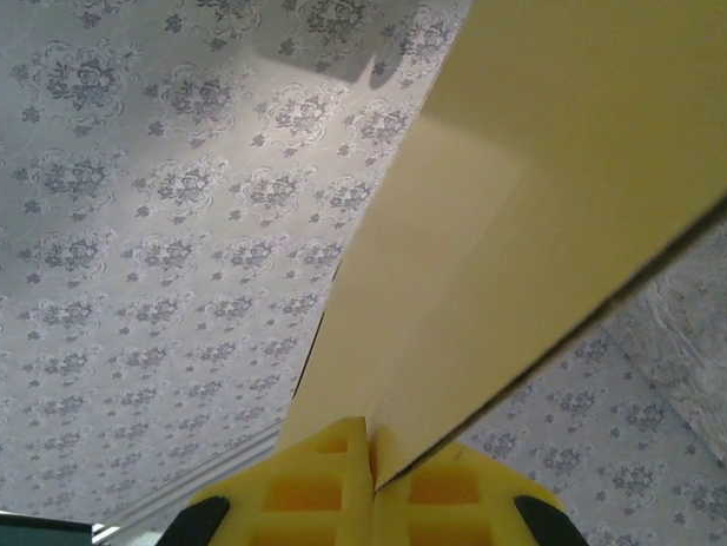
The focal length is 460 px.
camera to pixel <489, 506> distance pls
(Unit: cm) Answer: approx. 6.1 cm
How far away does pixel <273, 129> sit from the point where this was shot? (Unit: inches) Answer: approx. 16.7 in
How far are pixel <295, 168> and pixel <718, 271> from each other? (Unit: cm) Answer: approx. 38.1 cm
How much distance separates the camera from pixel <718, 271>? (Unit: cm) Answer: approx. 36.3 cm
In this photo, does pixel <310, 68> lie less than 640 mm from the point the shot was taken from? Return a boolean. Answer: true
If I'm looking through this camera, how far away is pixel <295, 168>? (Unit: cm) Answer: approx. 46.2 cm
